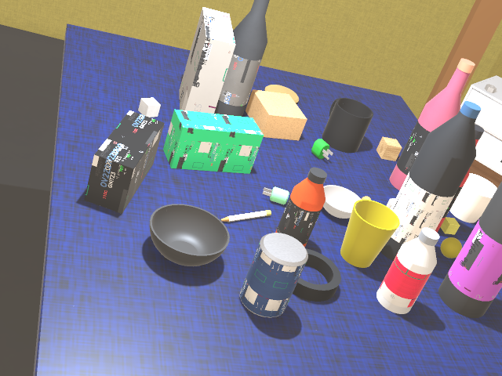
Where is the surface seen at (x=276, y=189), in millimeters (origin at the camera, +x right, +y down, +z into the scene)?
(47, 2, 1337)

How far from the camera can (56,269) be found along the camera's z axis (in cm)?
102.1

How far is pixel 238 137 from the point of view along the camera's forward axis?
1343 millimetres

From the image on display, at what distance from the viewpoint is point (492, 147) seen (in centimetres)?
293.3

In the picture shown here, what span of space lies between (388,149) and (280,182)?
1.120 ft

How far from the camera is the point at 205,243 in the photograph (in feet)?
3.806

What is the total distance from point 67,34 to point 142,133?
1.898ft

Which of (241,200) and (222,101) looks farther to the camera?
(222,101)

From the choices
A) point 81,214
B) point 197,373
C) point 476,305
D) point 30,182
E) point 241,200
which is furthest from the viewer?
point 30,182

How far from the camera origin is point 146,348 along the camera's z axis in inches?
37.40

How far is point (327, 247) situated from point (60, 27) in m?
2.754

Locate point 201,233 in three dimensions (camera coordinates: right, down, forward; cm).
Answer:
(-8.1, 7.3, 116.9)

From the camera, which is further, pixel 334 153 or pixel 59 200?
pixel 334 153

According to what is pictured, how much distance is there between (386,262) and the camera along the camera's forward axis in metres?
1.296

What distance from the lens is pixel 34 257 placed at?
2287mm

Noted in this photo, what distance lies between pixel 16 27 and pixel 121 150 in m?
2.736

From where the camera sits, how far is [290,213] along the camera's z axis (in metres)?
1.205
